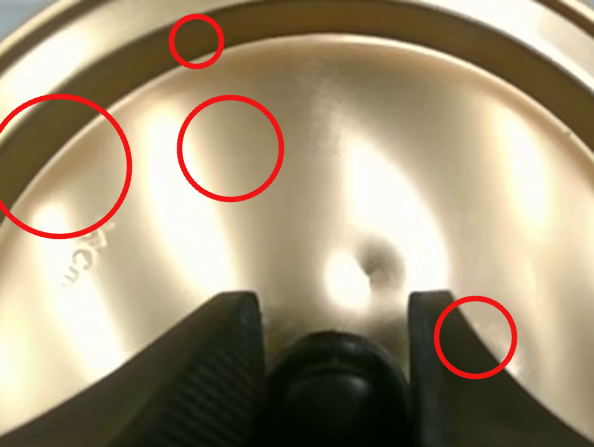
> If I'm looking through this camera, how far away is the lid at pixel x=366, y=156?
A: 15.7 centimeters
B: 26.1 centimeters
A
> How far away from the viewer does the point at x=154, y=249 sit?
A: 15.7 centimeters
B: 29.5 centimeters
A
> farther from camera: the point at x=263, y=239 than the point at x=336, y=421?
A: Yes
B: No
A
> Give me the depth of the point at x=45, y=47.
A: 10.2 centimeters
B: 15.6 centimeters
B
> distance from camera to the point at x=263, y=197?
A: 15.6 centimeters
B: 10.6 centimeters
A
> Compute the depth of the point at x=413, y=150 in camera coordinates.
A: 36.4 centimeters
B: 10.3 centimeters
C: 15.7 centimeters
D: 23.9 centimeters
C
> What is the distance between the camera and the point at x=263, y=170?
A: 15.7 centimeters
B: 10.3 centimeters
A
